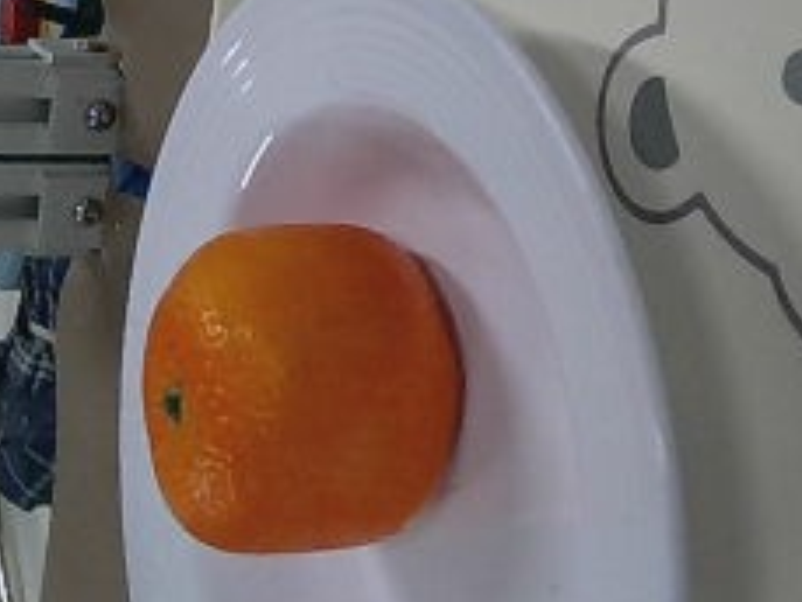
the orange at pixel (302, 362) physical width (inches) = 2.6
